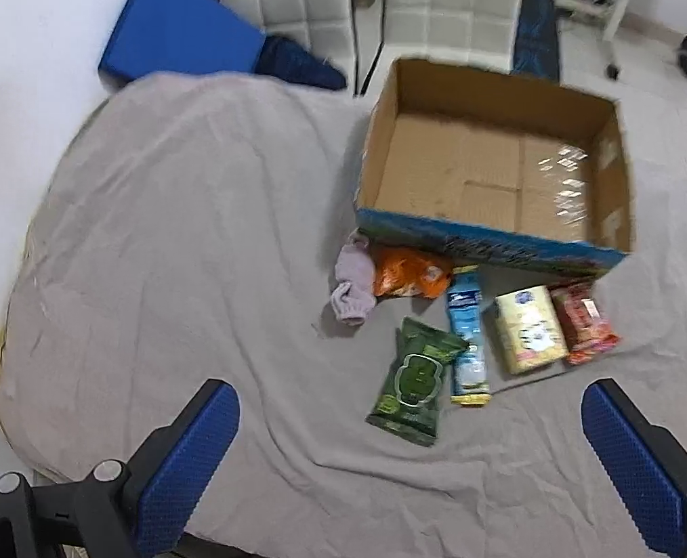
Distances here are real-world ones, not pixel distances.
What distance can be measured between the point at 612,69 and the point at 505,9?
103.1cm

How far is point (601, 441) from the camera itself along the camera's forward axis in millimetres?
93

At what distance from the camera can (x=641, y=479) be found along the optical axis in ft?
0.226

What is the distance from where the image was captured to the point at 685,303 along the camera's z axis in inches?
16.50

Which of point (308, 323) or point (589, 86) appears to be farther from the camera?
point (589, 86)

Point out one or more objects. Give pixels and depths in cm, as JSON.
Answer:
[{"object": "light blue packet", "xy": [467, 333], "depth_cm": 44.4}, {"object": "yellow pack", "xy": [529, 331], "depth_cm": 41.7}, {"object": "red packet", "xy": [582, 324], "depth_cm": 42.0}, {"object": "grey cloth", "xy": [169, 240], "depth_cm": 53.3}, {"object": "orange packet", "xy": [406, 271], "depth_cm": 47.2}, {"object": "blue mat", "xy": [169, 28], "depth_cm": 74.5}]

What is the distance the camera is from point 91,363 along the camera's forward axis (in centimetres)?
48.0

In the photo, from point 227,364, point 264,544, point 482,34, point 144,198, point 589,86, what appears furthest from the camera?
point 589,86

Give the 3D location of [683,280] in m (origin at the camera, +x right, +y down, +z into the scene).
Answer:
(0.462, 0.009, 0.430)

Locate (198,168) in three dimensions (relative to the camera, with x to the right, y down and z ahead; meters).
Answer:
(-0.218, -0.157, 0.570)

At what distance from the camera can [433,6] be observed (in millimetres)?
902

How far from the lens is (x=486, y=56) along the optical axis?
0.993 metres

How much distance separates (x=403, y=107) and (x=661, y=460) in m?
0.567

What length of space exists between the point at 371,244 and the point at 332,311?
9.0 centimetres

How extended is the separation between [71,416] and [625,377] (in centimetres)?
71.1

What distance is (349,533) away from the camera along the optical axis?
0.382 meters

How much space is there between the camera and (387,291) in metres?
0.466
